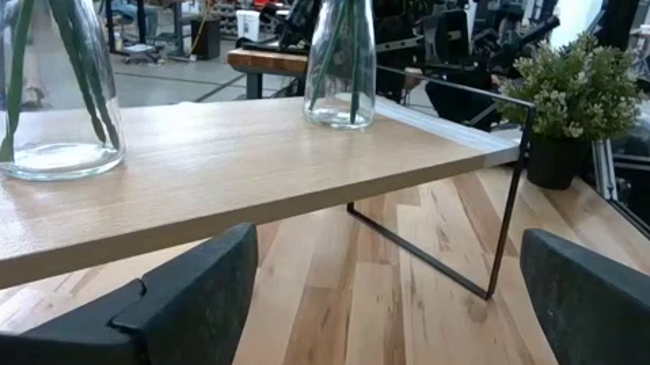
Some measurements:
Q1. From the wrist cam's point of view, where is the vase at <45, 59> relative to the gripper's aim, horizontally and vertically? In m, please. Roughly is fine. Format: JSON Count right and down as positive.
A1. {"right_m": -0.16, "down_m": -0.04}

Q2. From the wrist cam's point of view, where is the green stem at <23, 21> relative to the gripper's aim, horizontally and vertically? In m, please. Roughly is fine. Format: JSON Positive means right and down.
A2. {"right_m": -0.16, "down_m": -0.05}

